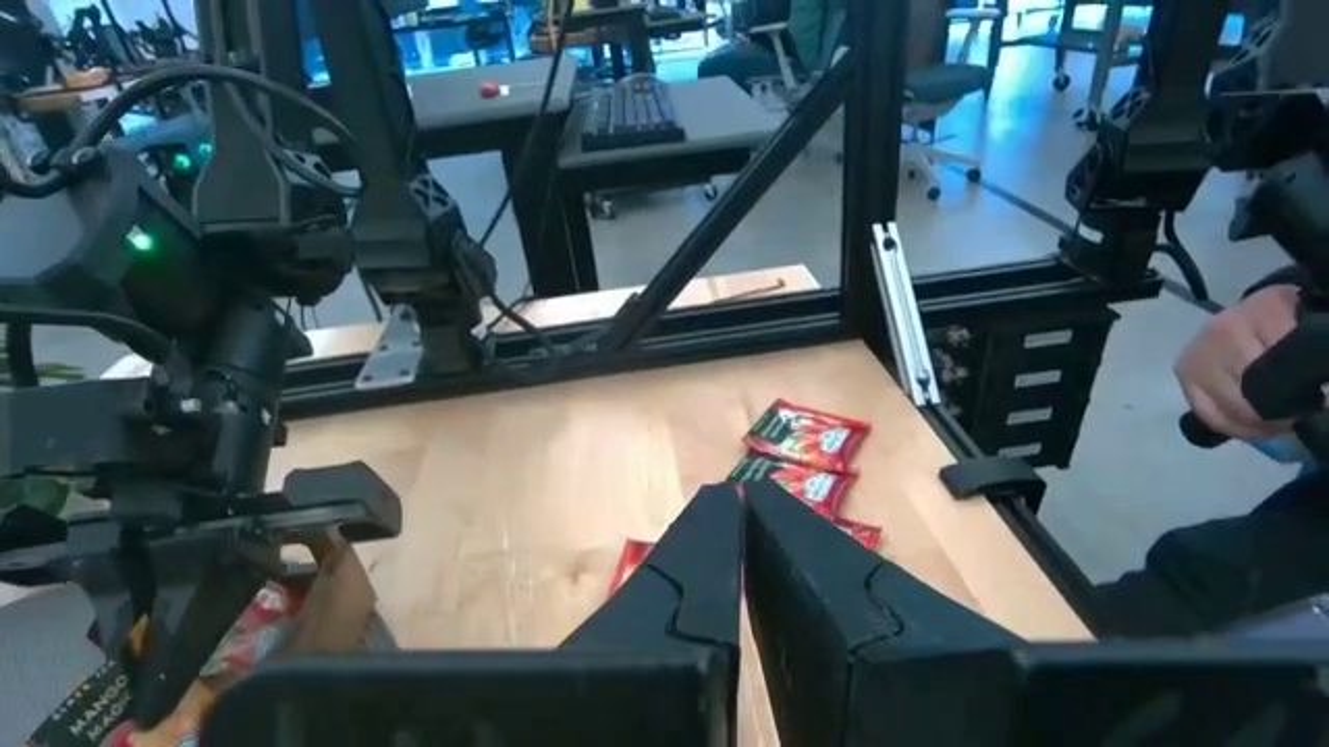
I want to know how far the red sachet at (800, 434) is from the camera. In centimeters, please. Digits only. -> 47.8
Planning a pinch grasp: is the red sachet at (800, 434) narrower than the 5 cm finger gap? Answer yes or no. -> no
